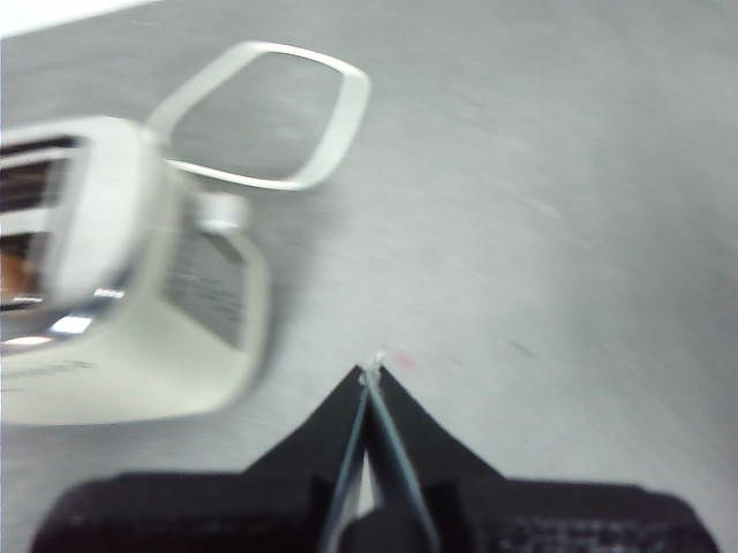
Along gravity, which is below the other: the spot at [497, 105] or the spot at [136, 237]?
spot at [497, 105]

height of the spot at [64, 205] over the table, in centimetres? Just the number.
17.9

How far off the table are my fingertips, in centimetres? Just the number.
25.5

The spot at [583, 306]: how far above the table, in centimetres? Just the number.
0.0

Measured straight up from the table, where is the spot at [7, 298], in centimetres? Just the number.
18.2

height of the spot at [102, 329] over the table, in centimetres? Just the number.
16.7

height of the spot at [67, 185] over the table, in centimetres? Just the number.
17.9

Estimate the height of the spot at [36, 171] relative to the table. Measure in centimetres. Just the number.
17.9

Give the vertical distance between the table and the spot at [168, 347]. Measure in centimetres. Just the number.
11.9

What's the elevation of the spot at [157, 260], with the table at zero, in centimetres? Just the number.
16.0

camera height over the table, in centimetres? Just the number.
38.3

